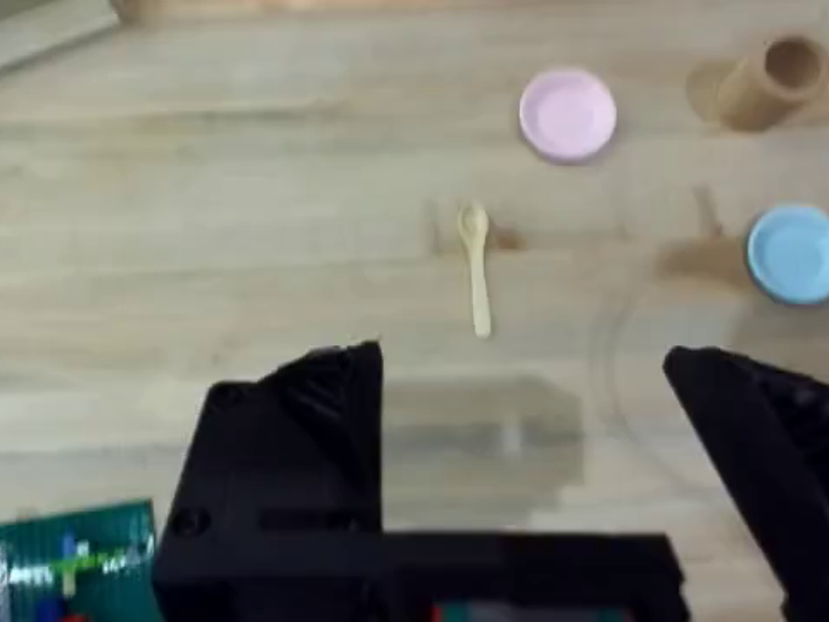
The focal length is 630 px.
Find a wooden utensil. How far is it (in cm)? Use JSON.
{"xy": [470, 215], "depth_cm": 51.2}
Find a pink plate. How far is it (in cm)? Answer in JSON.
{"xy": [567, 104], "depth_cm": 52.2}
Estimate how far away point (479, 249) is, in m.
0.506
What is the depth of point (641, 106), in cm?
52.8
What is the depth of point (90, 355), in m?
0.496
